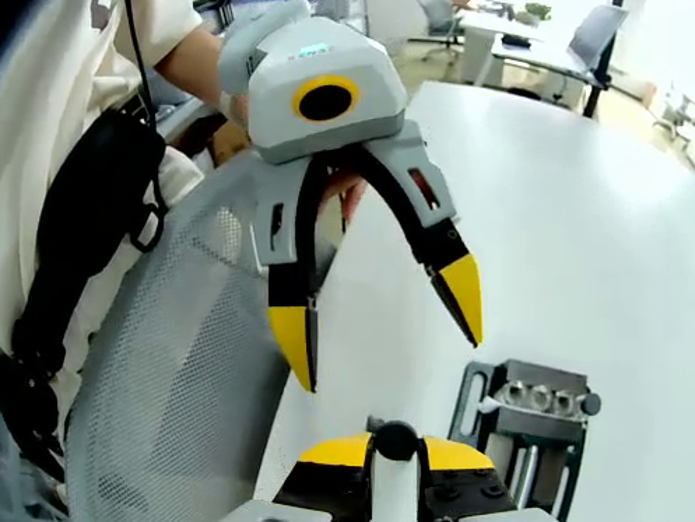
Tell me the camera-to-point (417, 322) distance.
28.4cm
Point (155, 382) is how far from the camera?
20.6cm
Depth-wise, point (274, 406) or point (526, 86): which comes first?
Point (274, 406)
